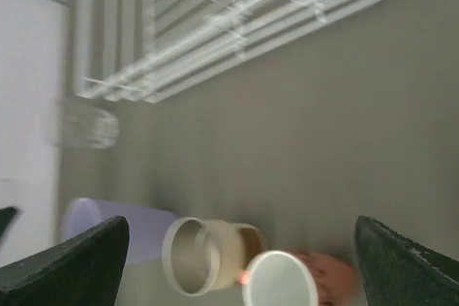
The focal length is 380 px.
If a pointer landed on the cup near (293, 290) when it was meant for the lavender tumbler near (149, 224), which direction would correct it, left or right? Left
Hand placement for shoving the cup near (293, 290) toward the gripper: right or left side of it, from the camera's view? Right
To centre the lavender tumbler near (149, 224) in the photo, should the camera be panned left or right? Left
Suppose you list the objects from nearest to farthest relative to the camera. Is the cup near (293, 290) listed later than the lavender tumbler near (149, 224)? No
